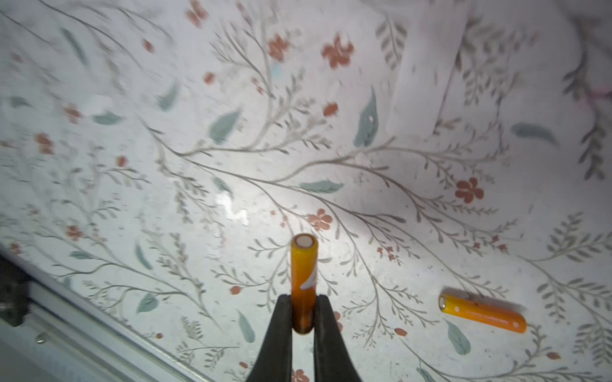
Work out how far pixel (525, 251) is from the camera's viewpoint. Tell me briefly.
Around 12.2 centimetres.

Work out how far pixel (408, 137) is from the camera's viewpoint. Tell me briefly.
Around 12.2 centimetres.

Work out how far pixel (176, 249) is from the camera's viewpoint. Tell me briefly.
Around 17.7 centimetres.

